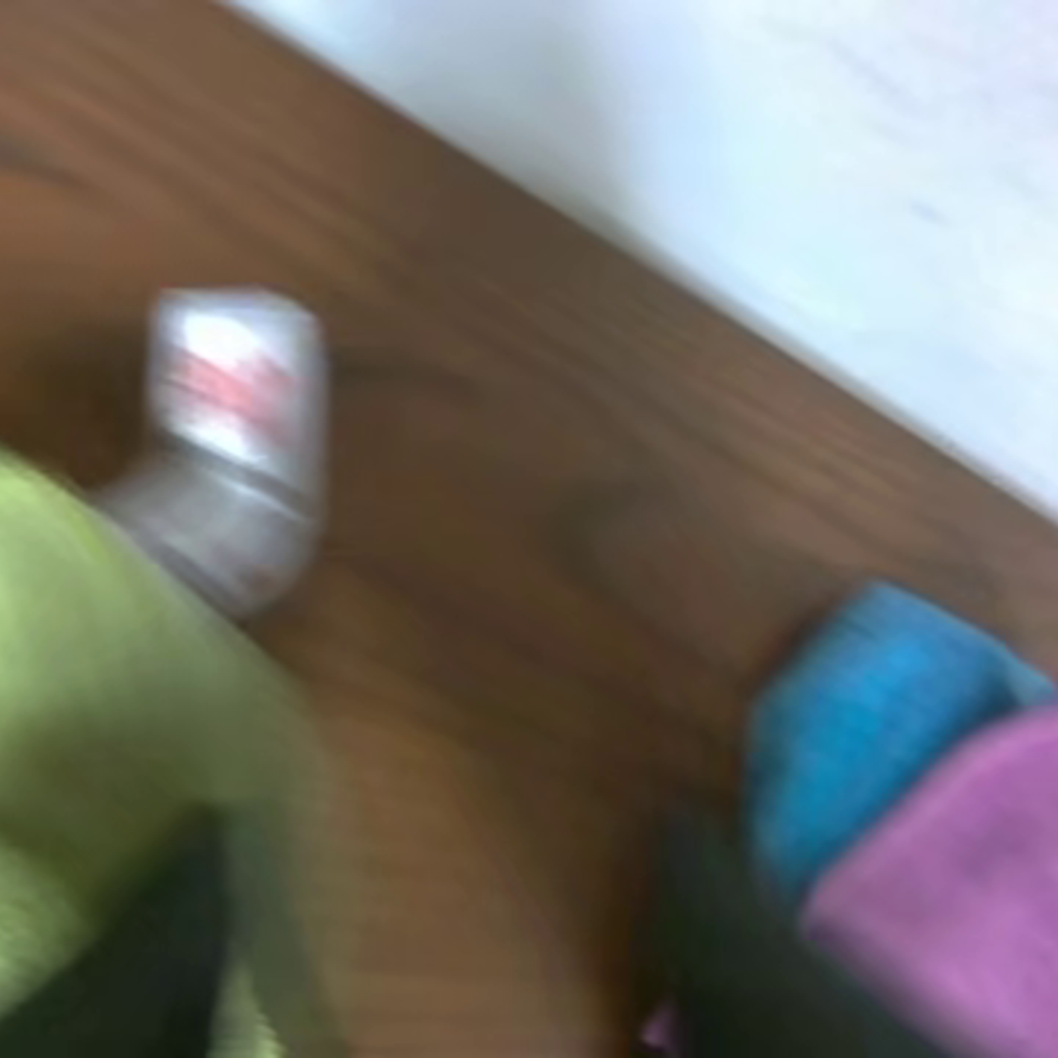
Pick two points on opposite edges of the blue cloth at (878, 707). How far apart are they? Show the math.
True size ≈ 9.2 cm
Edge pixels: (748, 813), (974, 630)
Apparent size = √((974 - 748)² + (813 - 630)²) = 291 px
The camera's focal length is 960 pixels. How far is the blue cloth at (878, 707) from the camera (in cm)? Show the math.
Distance = focal length · true size / apparent size = 960 · 9.2 / 291 = 30.4 cm
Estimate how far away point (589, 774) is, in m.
0.275
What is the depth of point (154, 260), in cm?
23.0
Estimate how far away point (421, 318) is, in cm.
26.4
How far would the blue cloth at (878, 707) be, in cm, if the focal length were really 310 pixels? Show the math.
Distance = focal length · true size / apparent size = 310 · 9.2 / 291 = 9.8 cm
